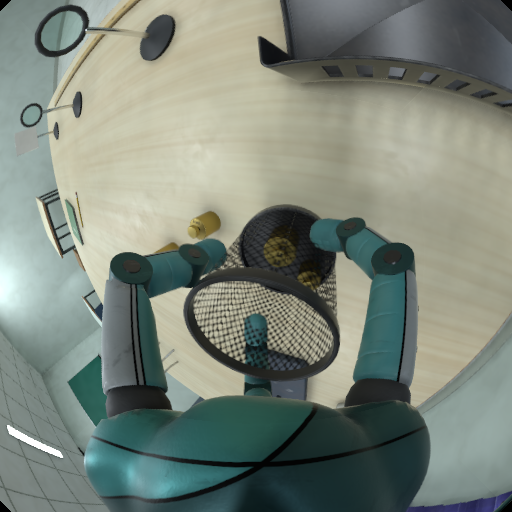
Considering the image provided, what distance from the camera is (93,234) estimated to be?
0.640 metres

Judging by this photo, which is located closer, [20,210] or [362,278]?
[362,278]

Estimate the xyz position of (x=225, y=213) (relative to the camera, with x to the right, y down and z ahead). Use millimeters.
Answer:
(-40, -55, 273)

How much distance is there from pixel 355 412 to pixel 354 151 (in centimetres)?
19.3

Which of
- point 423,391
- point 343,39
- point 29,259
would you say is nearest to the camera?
point 343,39

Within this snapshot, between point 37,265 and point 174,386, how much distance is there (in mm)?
4178

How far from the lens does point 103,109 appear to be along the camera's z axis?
0.996ft

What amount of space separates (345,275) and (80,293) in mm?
6234

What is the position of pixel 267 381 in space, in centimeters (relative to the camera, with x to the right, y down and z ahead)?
(0.8, 8.6, 12.9)

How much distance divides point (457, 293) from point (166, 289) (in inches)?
10.71

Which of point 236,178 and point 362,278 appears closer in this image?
point 362,278

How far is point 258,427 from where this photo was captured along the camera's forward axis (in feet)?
0.070

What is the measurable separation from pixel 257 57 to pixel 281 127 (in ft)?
0.284

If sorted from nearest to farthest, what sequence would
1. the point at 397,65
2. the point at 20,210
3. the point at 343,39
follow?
the point at 397,65, the point at 343,39, the point at 20,210

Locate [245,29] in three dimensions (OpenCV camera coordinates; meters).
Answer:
(-0.011, -0.244, 0.136)

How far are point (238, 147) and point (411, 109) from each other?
0.182 m

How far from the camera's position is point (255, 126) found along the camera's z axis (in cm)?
19.6

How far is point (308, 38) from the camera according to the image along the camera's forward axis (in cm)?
11.8

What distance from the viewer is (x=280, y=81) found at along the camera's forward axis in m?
0.159

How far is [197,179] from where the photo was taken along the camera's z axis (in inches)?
10.59

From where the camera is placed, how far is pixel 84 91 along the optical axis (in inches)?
12.30

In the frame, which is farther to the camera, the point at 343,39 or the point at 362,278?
the point at 362,278

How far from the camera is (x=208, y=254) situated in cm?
11.2
